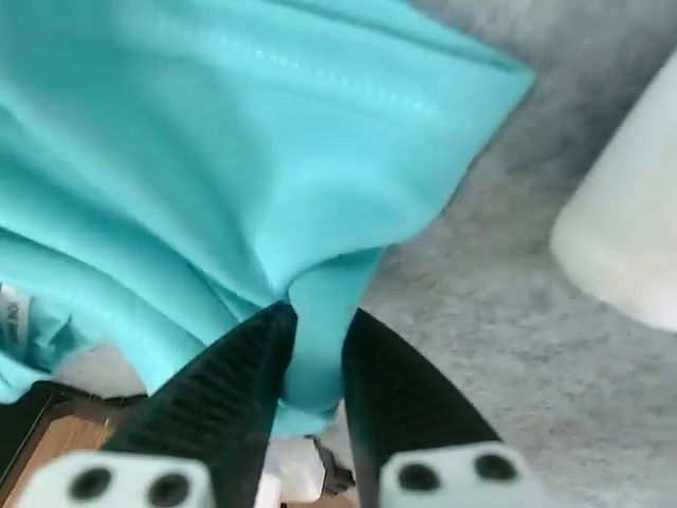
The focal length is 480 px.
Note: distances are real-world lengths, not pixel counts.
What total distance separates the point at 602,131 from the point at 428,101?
0.035 m

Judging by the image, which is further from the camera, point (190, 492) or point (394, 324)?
point (394, 324)

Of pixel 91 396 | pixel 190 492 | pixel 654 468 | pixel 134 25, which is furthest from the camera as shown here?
pixel 91 396

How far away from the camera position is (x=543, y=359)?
0.505ft

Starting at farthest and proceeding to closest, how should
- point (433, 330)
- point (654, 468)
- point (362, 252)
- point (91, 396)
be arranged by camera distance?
point (91, 396) → point (654, 468) → point (433, 330) → point (362, 252)

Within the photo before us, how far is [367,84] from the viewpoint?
90 mm

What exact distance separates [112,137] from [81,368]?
0.164m

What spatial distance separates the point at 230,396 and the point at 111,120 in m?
0.066

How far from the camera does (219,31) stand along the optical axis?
8.9 centimetres

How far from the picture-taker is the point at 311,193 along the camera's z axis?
112 mm

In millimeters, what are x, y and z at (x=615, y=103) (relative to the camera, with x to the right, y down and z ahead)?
(52, -27, 89)

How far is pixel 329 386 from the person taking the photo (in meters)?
0.121

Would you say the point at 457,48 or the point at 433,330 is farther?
the point at 433,330

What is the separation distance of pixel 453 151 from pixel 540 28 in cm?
2.6

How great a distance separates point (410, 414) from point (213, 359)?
0.043 m

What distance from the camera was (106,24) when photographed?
0.307 feet

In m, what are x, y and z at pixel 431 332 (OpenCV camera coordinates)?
(0.032, 0.027, 0.155)

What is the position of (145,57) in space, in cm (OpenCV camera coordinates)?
(-3.8, -3.9, 9.8)

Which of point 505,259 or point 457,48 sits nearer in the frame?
point 457,48

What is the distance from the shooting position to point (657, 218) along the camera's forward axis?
82 millimetres

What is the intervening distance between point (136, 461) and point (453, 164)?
0.258ft

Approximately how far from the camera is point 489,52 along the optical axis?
0.085 m

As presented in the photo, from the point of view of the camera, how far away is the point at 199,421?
87 mm
